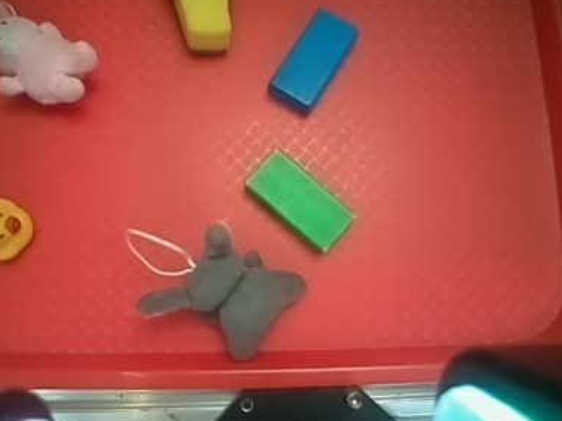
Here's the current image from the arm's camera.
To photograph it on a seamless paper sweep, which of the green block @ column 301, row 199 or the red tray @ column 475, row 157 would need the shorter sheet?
The green block

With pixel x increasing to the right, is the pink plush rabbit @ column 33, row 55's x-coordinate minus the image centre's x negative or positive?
Negative

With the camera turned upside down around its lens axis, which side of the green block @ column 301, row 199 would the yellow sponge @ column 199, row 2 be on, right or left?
Right

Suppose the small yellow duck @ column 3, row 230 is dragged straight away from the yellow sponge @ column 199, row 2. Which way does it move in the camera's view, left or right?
Left

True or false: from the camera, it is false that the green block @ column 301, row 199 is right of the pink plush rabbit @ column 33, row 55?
False

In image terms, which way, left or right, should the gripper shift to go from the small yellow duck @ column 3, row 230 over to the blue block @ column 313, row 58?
Right

